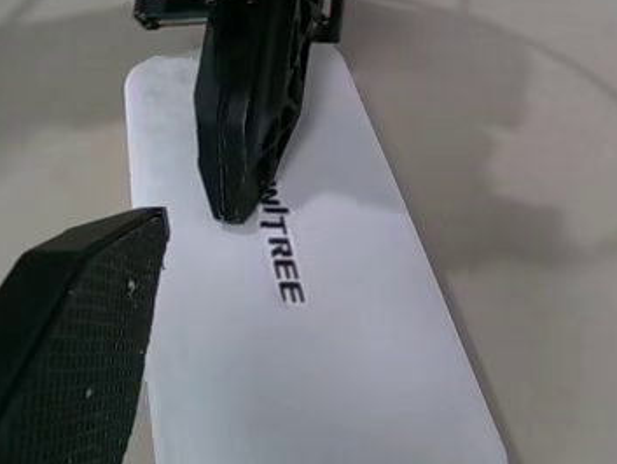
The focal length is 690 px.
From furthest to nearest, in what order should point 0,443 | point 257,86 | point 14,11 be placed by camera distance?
point 14,11 > point 257,86 > point 0,443

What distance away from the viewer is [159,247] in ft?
0.339

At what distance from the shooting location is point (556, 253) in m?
0.240

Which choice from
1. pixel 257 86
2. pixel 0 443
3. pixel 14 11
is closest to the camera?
pixel 0 443

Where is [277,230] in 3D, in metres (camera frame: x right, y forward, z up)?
(-0.010, 0.224, 0.001)

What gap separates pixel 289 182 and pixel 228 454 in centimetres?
9.5

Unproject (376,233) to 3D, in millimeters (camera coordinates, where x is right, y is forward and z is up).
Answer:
(23, 228, 0)

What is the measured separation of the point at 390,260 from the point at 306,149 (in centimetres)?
5.4

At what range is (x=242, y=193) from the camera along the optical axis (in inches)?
8.48

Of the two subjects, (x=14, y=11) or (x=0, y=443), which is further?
(x=14, y=11)

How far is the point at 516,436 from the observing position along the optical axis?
19.6cm

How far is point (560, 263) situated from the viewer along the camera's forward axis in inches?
9.32

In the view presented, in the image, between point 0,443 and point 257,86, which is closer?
point 0,443

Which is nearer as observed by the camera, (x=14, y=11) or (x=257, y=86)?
(x=257, y=86)

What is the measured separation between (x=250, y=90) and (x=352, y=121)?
0.060 metres

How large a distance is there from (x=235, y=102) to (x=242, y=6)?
0.107 feet

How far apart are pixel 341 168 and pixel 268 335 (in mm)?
73

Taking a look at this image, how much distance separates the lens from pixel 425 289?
0.712 feet

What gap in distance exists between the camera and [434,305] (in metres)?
0.214

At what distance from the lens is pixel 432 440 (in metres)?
0.189

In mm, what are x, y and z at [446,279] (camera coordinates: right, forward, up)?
(47, 232, -16)

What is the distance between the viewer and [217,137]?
21.3 centimetres
